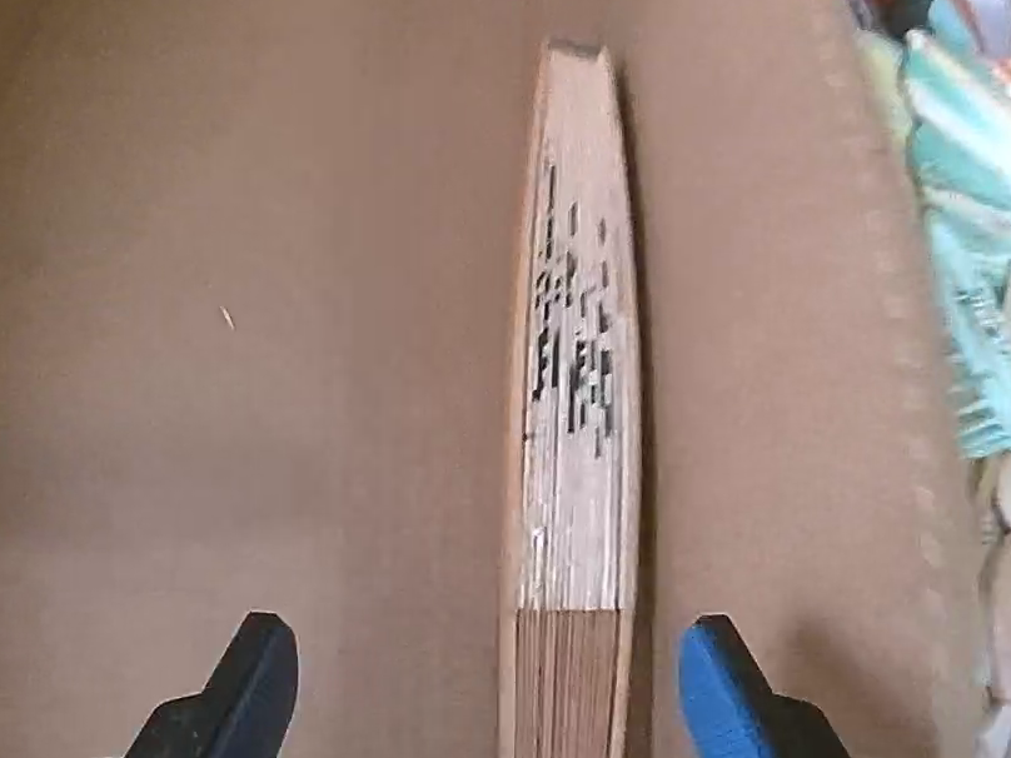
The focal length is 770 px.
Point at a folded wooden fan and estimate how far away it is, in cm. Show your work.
Pixel: (574, 503)
Opposite edges: (509, 545), (638, 550)
Apparent span = sqrt((638 - 509)^2 + (550 - 545)^2) = 129 px
Real span: about 3.3 cm
Depth = focal length * real span / apparent span = 770 * 3.3 / 129 = 19.7 cm
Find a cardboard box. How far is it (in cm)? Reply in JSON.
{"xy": [193, 403], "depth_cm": 19.3}
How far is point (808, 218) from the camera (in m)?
0.134
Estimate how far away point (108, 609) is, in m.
0.175
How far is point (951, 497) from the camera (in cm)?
10.4
